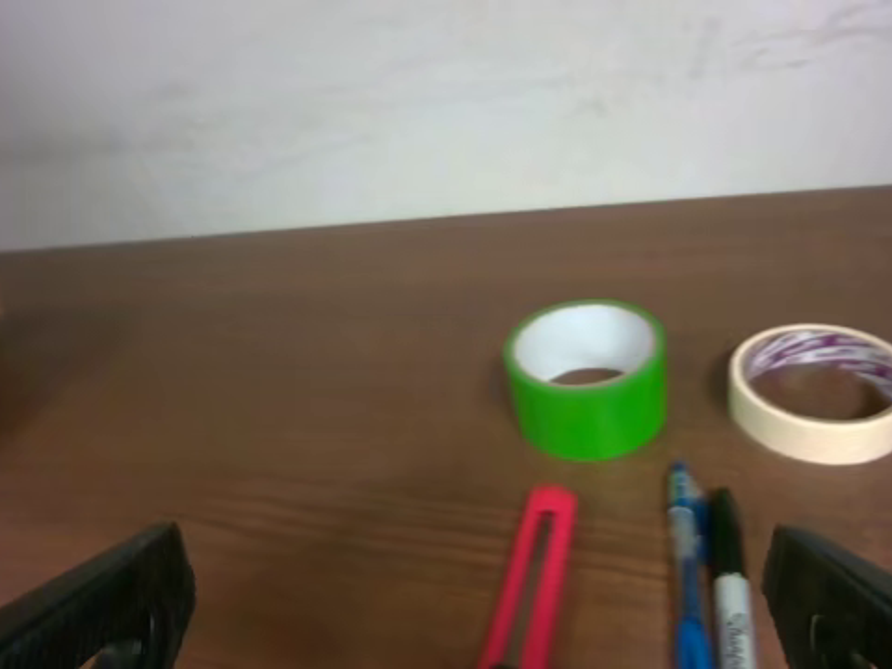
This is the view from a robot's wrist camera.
### Which way must you shift to be aligned with the green-edged tape roll seen at (590, 420): left or right?
Right

### What's the lateral misalignment of the white tape roll seen at (829, 443) relative to the jaws? (in meters)
0.171 m to the right

### What is the forward (approach-axis) distance from the jaw tips to the green-edged tape roll seen at (590, 420)? (in meters)
About 0.200 m

### How far away along the pointing direction is the white tape roll seen at (829, 443) from the gripper fingertips? (in meters)
About 0.177 m

